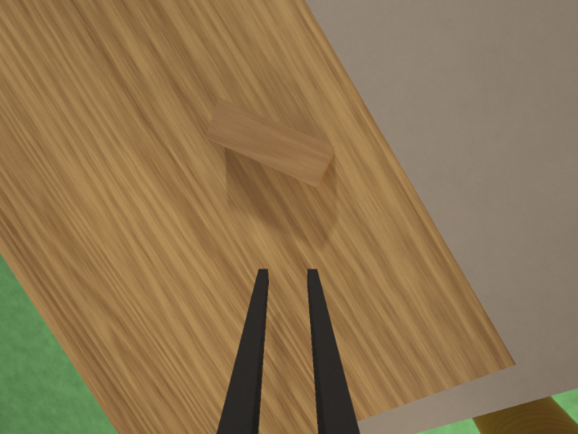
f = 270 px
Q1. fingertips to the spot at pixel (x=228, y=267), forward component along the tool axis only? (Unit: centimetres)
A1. 2.3

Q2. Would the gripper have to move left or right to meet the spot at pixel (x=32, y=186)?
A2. left

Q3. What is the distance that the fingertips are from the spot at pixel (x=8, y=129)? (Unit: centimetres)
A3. 22.9

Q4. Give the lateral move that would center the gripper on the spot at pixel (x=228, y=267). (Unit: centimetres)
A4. 4.0 left

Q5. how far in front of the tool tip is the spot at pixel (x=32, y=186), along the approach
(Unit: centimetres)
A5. 7.0

